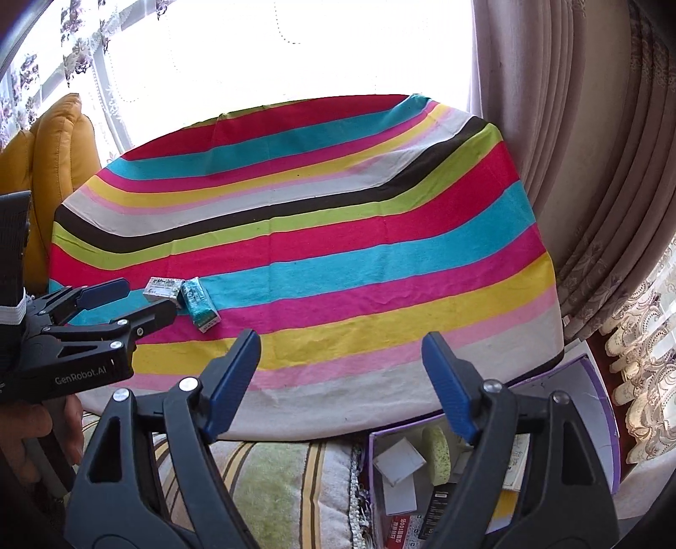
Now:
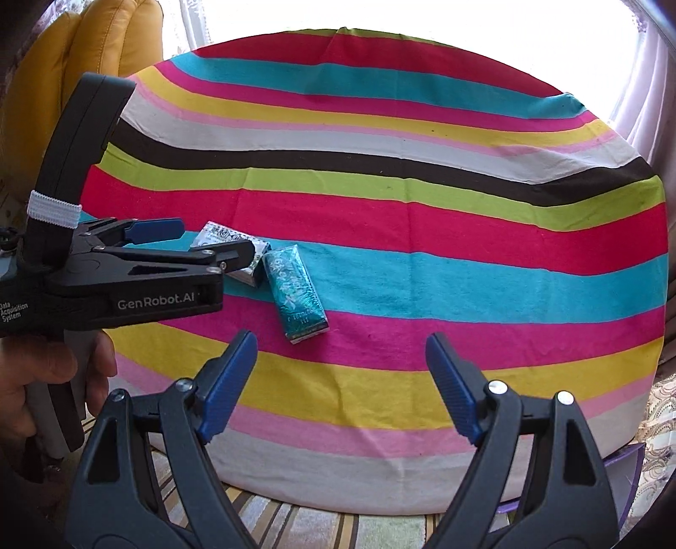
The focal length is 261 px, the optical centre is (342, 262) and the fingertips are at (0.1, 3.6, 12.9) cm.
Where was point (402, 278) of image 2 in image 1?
[263, 281]
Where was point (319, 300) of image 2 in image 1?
[213, 305]
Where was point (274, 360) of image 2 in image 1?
[194, 344]
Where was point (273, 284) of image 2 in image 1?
[187, 303]
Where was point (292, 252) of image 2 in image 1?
[195, 282]
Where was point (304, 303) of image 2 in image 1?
[203, 309]
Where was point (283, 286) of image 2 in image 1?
[192, 303]
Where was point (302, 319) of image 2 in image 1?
[201, 314]
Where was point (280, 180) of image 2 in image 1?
[192, 244]
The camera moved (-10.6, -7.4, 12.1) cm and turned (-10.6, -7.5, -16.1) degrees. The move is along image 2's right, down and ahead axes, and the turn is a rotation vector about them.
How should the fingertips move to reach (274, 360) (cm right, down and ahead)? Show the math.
Same point in image 1: (194, 344)
Lens distortion: large, but it has little effect on this depth
With the camera's turn undone = (194, 344) rotated by (10.6, 7.5, 16.1) degrees = (230, 255)
Parallax in y = 255 - 360 = -105 px
Pixels from centre = 255 - 262 = -7 px
Depth = (focal length * move down - pixels from centre * move ahead) / parallax = (261 * (-7.4) - (-7) * 12.1) / (-105) = (-1931.4 - (-84.7)) / (-105) = -1846.7 / (-105) = 17.6 cm
Right of the camera ~ -4.9 cm
Down from the camera ~ 7.1 cm
Offset = (right, down, depth) - fingertips = (-4.9, 7.1, 17.6) - (0.1, 3.6, 12.9) = (-5.0, 3.5, 4.7) cm
Would closing now pinch that exact spot? no
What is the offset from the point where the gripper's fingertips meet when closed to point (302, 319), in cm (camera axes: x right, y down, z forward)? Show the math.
Same point in image 1: (201, 314)
Lens distortion: large, but it has little effect on this depth
With the camera's turn undone = (201, 314) rotated by (10.6, 7.5, 16.1) degrees = (241, 230)
Parallax in y = 230 - 319 = -89 px
Pixels from centre = 230 - 262 = -32 px
Depth = (focal length * move down - pixels from centre * move ahead) / parallax = (261 * (-7.4) - (-32) * 12.1) / (-89) = (-1931.4 - (-387.2)) / (-89) = -1544.2 / (-89) = 17.4 cm
Right of the camera = (x - centre x) * depth / focal length = (302 - 342) * 17.4 / 261 = -2.7 cm
Down from the camera = (y - centre y) * depth / focal length = (319 - 262) * 17.4 / 261 = 3.8 cm
Offset = (right, down, depth) - fingertips = (-2.7, 3.8, 17.4) - (0.1, 3.6, 12.9) = (-2.8, 0.2, 4.5) cm
Would closing now pinch that exact spot? no
